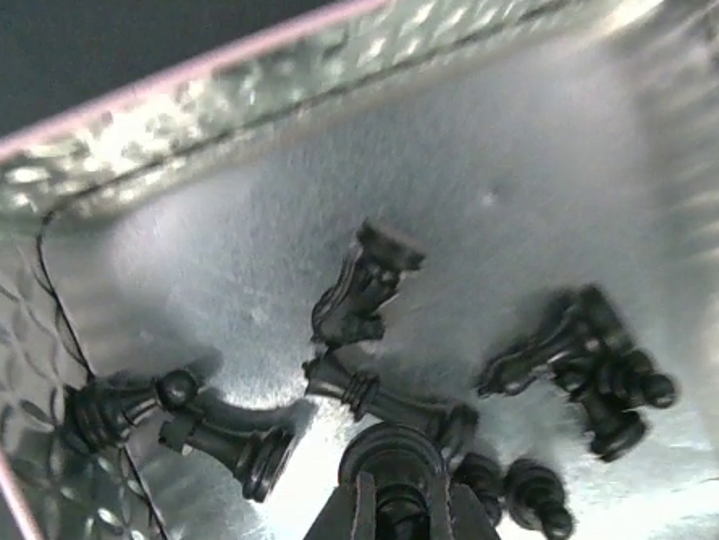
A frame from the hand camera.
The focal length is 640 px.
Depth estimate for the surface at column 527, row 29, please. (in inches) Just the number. 6.1
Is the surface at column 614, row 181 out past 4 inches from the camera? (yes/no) Yes
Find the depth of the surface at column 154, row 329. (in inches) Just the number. 6.0
